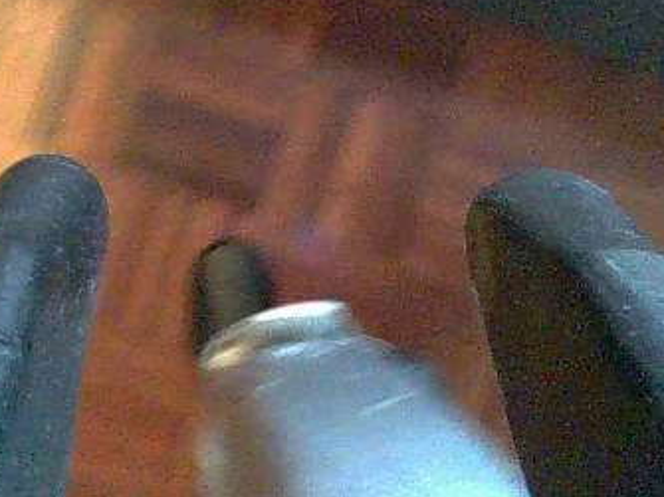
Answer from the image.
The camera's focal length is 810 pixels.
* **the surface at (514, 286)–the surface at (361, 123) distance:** 59.3 cm
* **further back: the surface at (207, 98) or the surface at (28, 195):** the surface at (207, 98)
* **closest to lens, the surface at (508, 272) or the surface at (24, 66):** the surface at (508, 272)
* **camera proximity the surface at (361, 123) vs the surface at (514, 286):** the surface at (514, 286)
